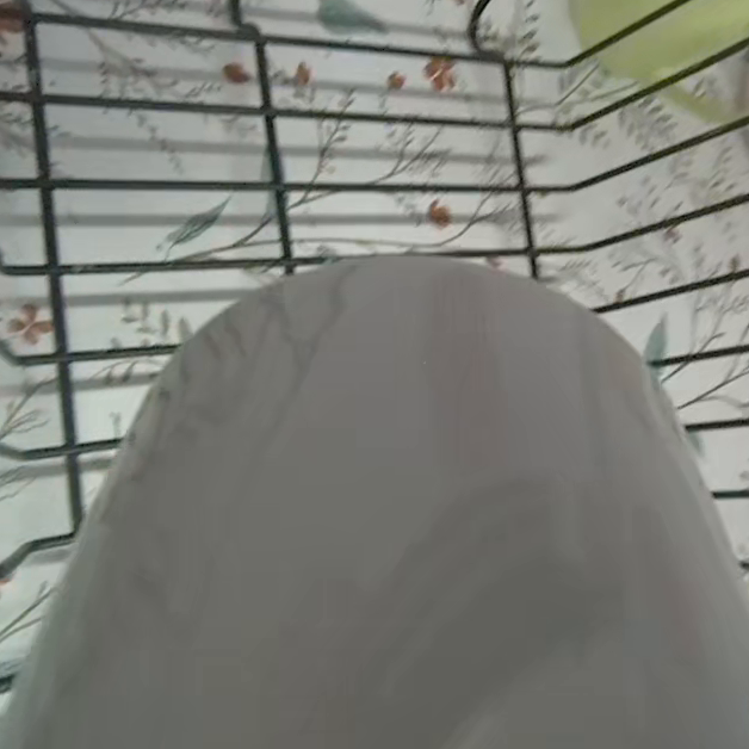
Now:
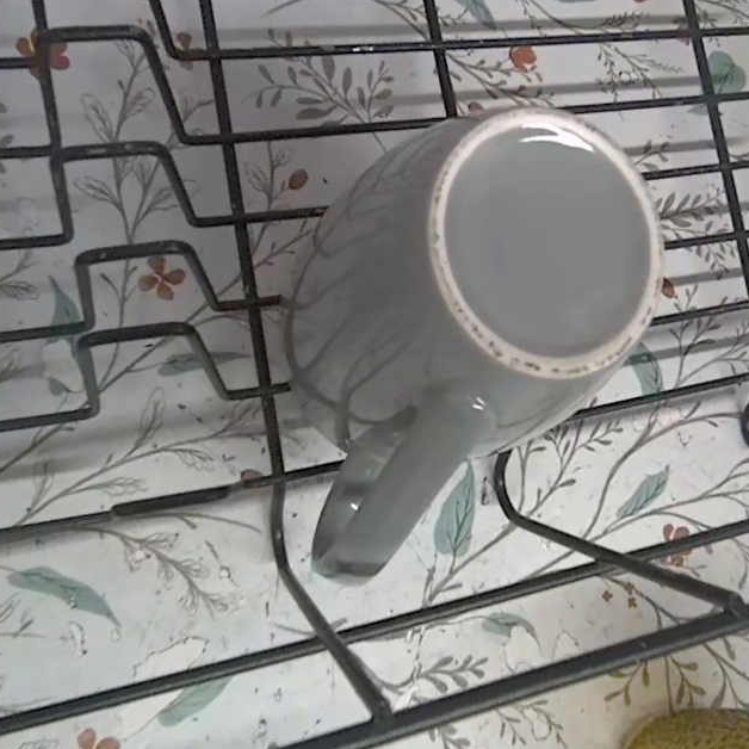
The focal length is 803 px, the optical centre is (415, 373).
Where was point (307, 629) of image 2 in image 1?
out of view
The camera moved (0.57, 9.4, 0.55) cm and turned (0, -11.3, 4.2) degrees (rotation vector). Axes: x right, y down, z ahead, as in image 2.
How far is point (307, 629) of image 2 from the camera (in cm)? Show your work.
Same point in image 1: out of view, so can't triangulate
Depth by eye ≈ 26.0 cm
